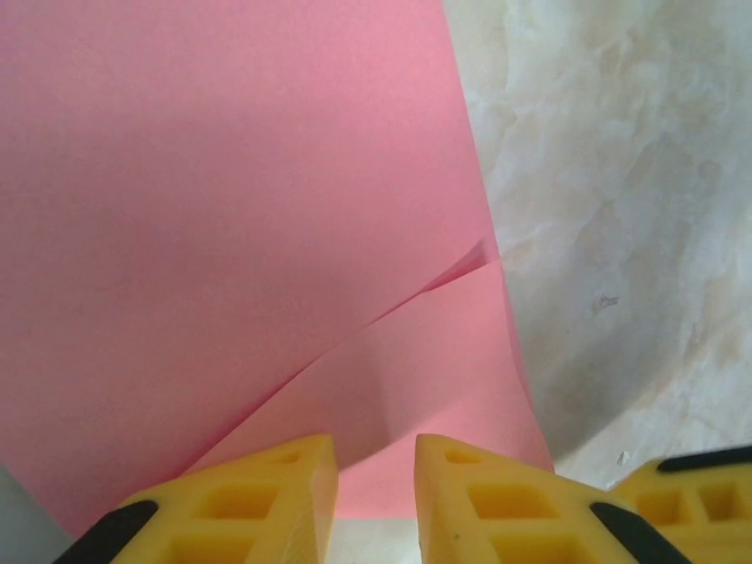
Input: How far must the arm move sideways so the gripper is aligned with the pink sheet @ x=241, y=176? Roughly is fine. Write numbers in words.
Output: Left two centimetres.
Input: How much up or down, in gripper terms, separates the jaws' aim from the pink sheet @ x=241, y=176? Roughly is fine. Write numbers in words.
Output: Up six centimetres.
